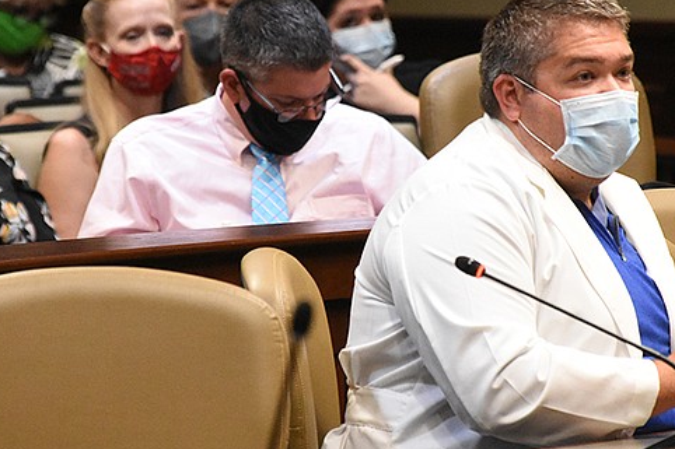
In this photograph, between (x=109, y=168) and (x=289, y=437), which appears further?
(x=109, y=168)

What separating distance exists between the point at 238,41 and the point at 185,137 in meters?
0.31

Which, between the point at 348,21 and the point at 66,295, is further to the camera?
the point at 348,21

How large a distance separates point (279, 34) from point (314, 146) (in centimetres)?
48

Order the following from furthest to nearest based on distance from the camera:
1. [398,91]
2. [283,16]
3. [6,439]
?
[398,91] > [283,16] > [6,439]

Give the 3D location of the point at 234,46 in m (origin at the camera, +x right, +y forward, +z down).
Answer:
(-0.21, 7.19, -0.37)

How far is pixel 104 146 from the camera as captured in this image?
8.14 m

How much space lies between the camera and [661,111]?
15.2 metres

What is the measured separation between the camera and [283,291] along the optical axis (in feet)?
16.2

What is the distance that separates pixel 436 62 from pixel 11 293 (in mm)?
6132

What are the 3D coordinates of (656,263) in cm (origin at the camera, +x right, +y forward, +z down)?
(48, 528, 6)

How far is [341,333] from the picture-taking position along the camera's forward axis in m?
6.35

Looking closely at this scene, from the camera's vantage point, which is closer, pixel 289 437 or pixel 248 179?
pixel 289 437

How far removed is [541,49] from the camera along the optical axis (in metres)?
5.10

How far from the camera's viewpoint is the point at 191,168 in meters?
7.33

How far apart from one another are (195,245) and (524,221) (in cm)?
129

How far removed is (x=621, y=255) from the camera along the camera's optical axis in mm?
5255

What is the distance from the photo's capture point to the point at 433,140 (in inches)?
333

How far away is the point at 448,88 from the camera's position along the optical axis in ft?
27.7

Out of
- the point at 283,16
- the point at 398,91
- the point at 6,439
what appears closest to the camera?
the point at 6,439

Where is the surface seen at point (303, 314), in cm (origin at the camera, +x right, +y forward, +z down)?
(-4, 371, 9)

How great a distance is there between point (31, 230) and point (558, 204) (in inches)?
113

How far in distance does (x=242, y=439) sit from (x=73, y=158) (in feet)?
11.0
